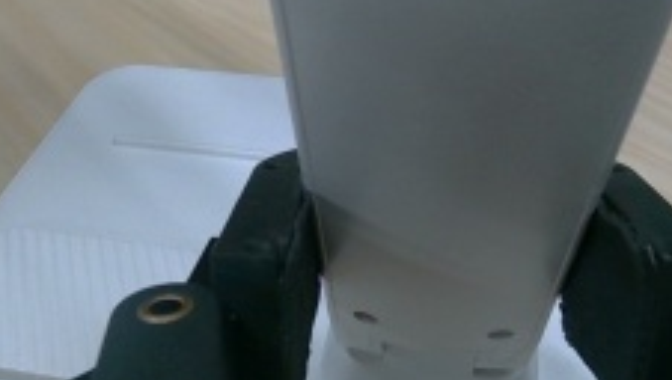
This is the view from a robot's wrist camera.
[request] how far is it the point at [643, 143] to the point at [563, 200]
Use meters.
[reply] About 0.154 m apart.
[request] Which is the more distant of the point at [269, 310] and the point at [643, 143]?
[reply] The point at [643, 143] is the farther one.
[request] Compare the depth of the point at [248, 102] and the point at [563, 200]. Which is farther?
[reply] The more distant is the point at [248, 102].
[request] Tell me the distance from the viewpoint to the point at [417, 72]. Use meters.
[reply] I'd say 0.063 m.
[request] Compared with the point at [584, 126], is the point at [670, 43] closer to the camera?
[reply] no
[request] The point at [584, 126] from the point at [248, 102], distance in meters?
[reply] Just about 0.174 m.
